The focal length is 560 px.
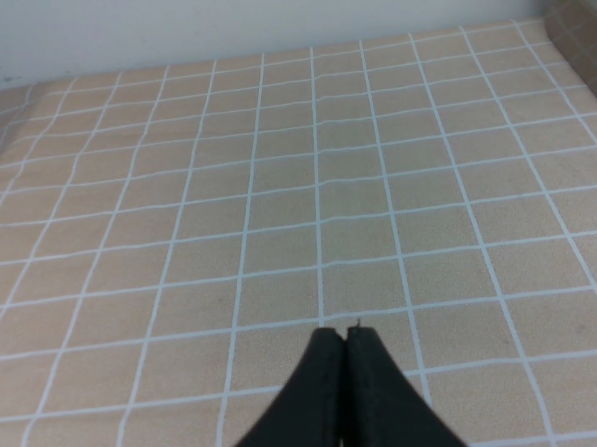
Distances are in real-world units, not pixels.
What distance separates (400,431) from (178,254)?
294mm

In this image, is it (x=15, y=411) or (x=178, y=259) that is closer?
(x=15, y=411)

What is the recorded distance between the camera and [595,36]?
0.36 meters

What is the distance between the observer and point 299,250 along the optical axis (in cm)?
34.0

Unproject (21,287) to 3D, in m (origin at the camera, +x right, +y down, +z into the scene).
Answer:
(-0.170, 0.040, 0.358)

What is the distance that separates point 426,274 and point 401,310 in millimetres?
29

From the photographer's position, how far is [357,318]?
11.58 inches

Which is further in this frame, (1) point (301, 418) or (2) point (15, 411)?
(2) point (15, 411)

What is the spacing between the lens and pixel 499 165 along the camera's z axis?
36.7cm

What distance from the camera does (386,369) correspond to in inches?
3.73

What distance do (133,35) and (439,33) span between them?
0.30m

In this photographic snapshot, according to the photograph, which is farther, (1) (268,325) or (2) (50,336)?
(2) (50,336)

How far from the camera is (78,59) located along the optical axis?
0.58 m

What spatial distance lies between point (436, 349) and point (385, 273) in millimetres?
57

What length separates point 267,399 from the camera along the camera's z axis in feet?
0.88

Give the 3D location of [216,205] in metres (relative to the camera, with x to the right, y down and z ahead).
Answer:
(-0.056, -0.012, 0.387)

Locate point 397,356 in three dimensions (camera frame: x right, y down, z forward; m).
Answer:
(0.049, 0.065, 0.272)

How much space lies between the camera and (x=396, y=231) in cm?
33.8

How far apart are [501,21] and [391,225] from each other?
29.8cm

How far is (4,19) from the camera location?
55.9 centimetres

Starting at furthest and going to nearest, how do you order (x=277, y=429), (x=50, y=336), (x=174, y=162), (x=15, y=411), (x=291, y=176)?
(x=174, y=162), (x=291, y=176), (x=50, y=336), (x=15, y=411), (x=277, y=429)

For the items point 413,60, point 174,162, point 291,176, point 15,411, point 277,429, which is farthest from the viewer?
point 413,60

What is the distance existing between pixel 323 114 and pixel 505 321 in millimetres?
239
